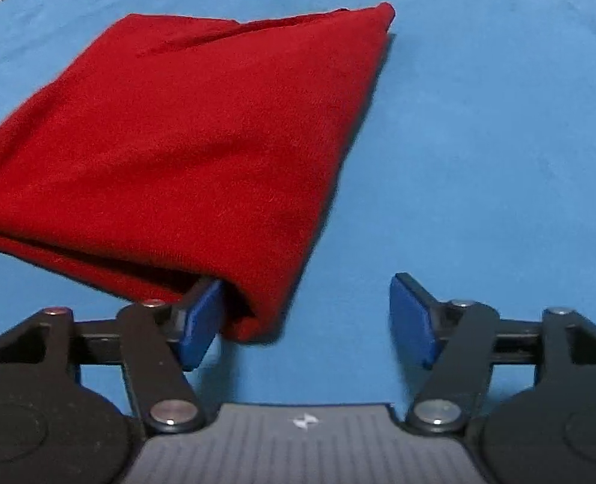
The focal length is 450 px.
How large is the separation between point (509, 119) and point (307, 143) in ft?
0.50

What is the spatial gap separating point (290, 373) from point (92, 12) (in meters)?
0.55

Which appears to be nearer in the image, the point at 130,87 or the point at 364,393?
the point at 364,393

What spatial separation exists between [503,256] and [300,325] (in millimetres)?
99

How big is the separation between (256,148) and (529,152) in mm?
167

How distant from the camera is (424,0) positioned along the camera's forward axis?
0.45 m

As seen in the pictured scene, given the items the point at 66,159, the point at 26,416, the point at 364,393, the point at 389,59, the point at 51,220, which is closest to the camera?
the point at 26,416

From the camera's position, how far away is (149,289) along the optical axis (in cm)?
16.9

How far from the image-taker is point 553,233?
19.9 centimetres

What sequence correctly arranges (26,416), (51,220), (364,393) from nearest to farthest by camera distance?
(26,416) < (364,393) < (51,220)

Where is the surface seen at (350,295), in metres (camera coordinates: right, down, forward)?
(0.022, 0.023, 0.185)

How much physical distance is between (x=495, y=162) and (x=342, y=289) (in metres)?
0.13

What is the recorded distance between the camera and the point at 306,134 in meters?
0.22

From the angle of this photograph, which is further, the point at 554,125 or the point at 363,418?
the point at 554,125

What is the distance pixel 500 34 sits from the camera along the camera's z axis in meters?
0.38

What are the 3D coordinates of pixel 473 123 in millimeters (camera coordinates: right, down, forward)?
(115, -75, 267)

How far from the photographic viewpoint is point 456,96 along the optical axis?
0.29 meters

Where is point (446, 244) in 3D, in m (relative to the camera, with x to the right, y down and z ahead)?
(0.069, 0.002, 0.201)

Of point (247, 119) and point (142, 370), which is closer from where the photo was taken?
point (142, 370)

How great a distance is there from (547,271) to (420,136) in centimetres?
11.8

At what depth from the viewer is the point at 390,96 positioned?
29.3 centimetres

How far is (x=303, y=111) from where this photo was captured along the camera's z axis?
0.732 feet

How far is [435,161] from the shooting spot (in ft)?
0.80
